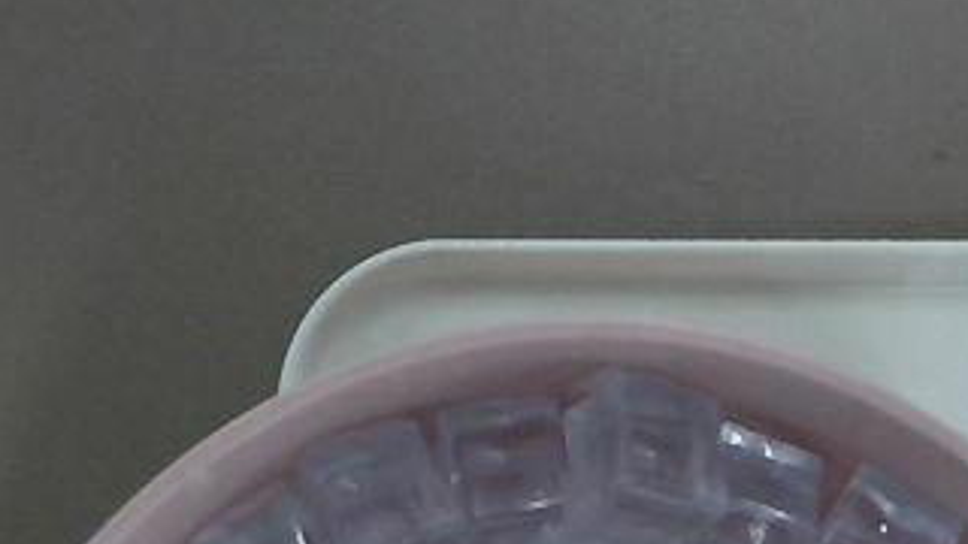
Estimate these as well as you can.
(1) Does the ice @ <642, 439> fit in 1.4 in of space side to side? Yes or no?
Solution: Yes.
